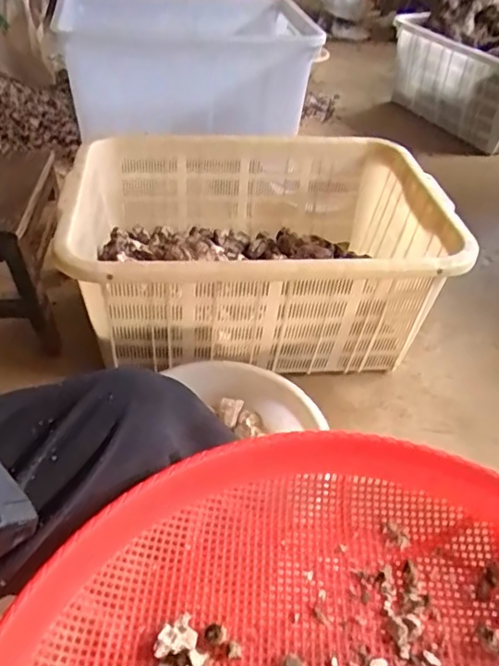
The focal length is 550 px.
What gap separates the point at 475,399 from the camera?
977 millimetres

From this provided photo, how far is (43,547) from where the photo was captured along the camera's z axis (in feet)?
1.31

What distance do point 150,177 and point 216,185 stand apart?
0.14 m

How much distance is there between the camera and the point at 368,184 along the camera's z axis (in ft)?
3.57

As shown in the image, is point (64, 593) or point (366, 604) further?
point (366, 604)

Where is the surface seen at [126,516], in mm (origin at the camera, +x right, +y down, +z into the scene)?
(-95, 141, 427)

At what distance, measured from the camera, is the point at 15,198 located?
2.948ft

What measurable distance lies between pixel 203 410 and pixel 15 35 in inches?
64.07

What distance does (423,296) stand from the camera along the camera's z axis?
858 millimetres

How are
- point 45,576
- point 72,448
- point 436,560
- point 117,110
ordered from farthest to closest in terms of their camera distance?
point 117,110 → point 436,560 → point 72,448 → point 45,576

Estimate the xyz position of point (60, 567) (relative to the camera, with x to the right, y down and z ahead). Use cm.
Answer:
(-13.1, 16.3, 38.7)

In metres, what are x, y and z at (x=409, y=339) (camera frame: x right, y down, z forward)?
(0.275, 0.011, 0.947)

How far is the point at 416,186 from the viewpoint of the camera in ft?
3.13

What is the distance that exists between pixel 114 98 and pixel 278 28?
0.54 metres

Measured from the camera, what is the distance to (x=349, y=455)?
480mm

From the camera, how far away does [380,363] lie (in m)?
0.99

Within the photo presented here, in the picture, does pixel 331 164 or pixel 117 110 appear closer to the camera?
pixel 331 164

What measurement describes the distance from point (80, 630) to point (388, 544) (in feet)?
0.84

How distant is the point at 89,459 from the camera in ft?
1.37

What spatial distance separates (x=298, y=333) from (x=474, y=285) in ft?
1.70

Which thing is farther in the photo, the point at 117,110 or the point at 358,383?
the point at 117,110

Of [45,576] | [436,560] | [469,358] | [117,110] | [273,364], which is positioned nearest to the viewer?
[45,576]

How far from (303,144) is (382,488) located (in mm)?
767
